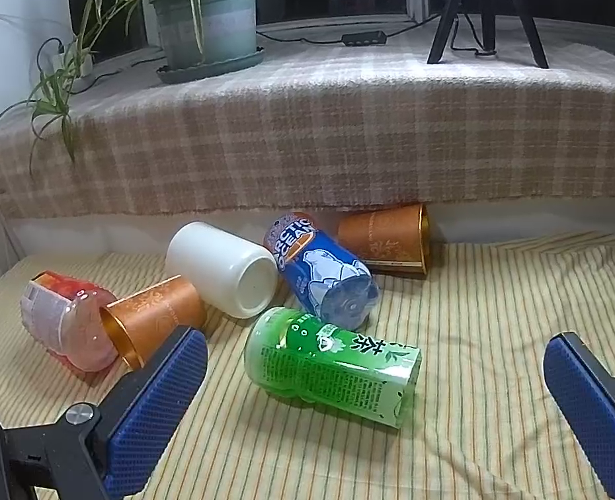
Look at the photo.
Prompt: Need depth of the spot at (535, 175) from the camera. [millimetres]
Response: 361

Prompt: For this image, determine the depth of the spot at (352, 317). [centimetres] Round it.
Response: 35

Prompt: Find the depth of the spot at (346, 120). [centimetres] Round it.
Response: 36

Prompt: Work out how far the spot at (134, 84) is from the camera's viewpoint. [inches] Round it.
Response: 20

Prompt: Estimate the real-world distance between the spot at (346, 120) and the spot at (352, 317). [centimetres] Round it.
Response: 18

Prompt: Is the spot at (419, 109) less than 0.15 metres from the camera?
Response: no

